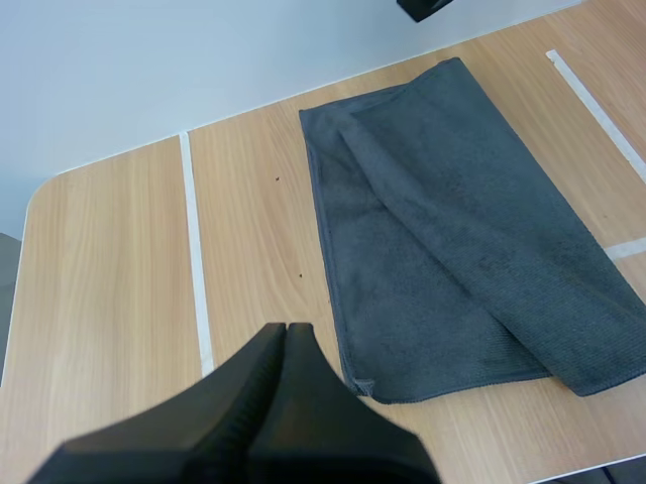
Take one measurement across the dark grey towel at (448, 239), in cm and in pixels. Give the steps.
Real size ~ 23.2 cm
Opposite edges: (325, 261), (576, 217)
Apparent size = sqrt((576 - 325)**2 + (261 - 217)**2) = 255 px
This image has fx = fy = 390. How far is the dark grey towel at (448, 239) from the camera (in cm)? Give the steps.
Distance = focal length * real size / apparent size = 390 * 23.2 / 255 = 35.5 cm
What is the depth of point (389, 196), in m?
0.395
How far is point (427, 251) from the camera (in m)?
0.368
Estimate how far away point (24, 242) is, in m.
0.470
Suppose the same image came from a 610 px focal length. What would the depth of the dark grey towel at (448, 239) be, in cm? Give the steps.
Distance = focal length * real size / apparent size = 610 * 23.2 / 255 = 55.5 cm
